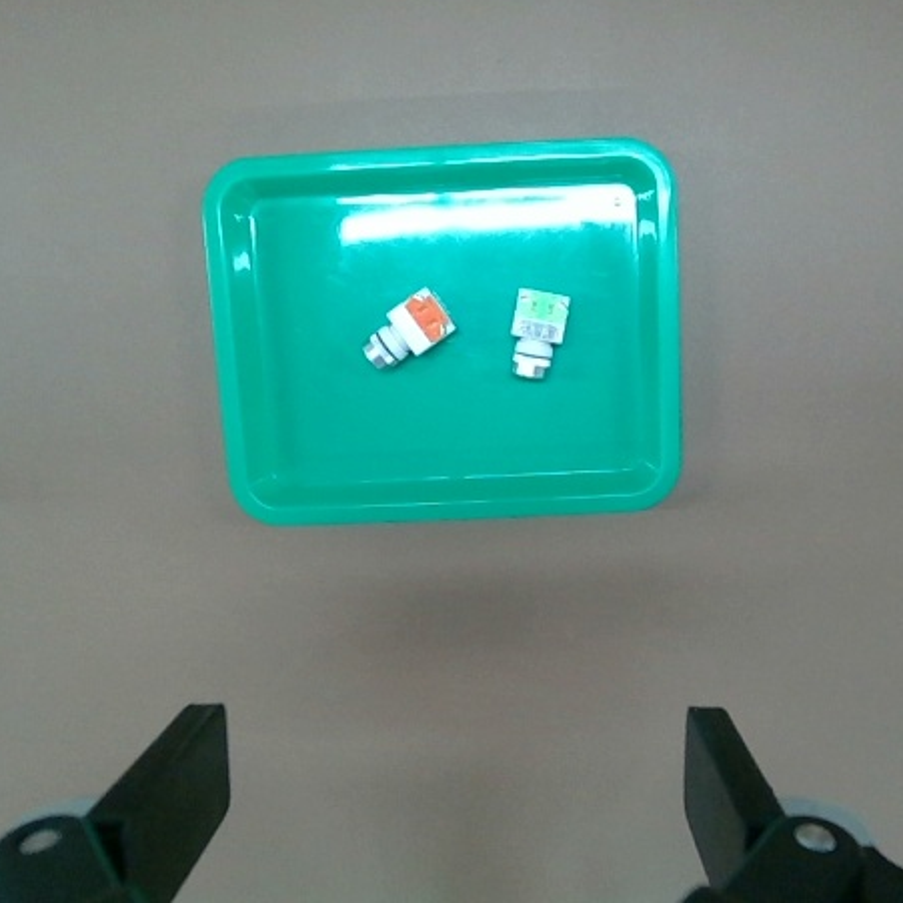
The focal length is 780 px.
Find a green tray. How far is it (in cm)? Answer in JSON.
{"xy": [317, 241], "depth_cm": 56.9}
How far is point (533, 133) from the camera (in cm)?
55.6
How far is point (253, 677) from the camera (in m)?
0.617
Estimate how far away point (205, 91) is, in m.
0.555
